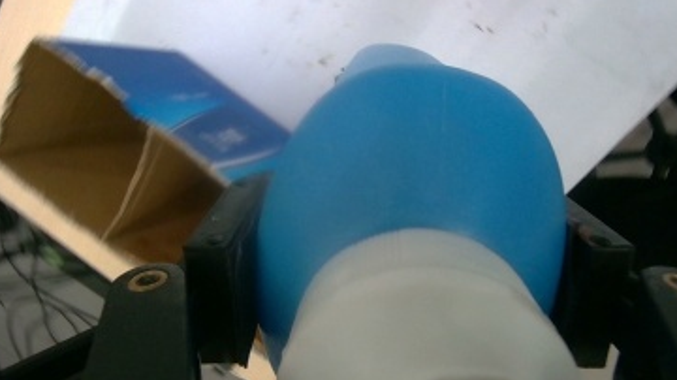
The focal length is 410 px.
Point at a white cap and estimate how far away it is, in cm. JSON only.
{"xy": [422, 324], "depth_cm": 4.9}
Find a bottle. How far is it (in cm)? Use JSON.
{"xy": [412, 226], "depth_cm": 6.9}
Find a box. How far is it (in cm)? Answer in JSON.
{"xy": [128, 136], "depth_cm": 41.1}
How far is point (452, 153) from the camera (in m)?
0.072
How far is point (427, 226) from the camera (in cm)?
6.9
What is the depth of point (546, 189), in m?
0.077
